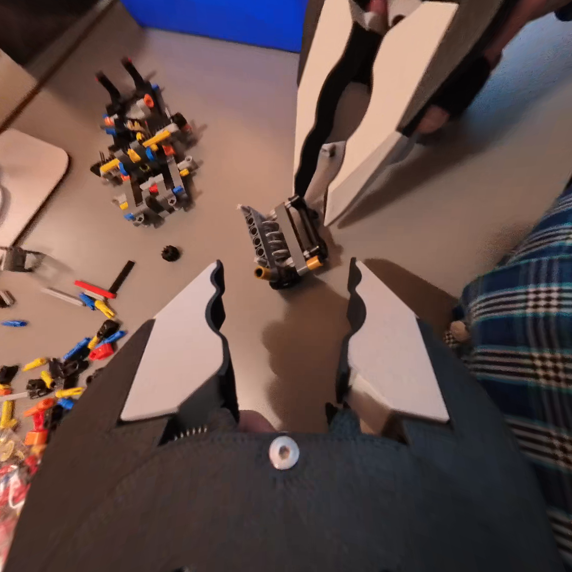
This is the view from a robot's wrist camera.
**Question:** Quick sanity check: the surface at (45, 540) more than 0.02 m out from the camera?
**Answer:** yes

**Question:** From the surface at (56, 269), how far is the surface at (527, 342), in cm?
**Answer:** 33.6 cm

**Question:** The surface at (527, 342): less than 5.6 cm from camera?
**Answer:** no

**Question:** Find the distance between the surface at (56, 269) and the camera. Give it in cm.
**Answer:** 23.1 cm

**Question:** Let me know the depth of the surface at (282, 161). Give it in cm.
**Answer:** 20.3 cm

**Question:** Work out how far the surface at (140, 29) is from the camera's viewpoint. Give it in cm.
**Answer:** 31.5 cm

